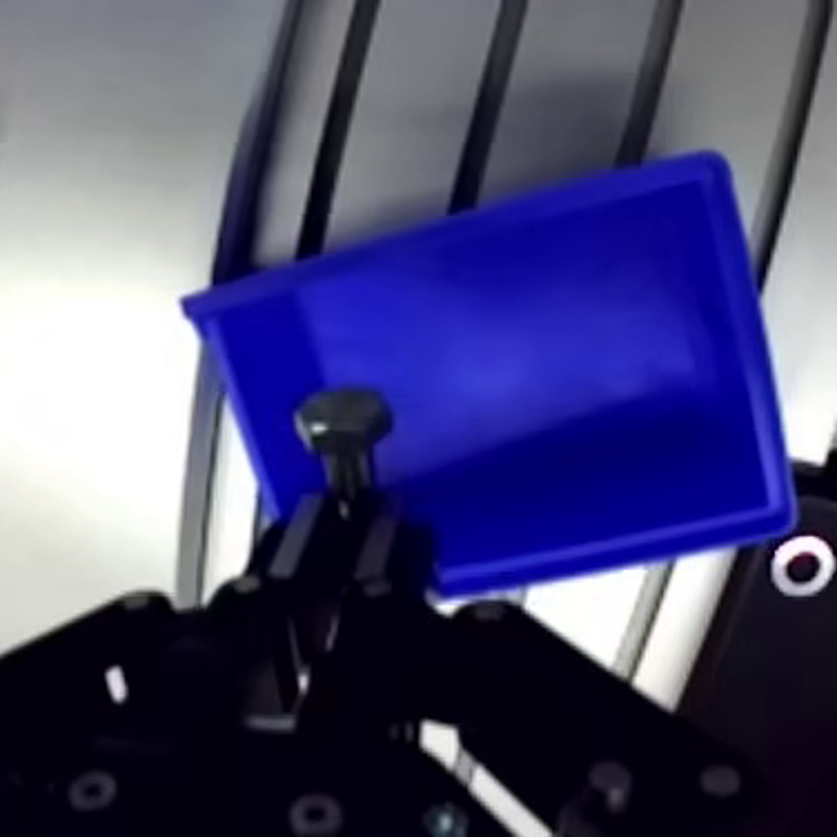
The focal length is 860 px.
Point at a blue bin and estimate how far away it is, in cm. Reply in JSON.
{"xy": [544, 321], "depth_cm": 28.6}
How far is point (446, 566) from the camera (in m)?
0.243
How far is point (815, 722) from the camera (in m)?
0.317
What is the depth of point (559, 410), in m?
0.296
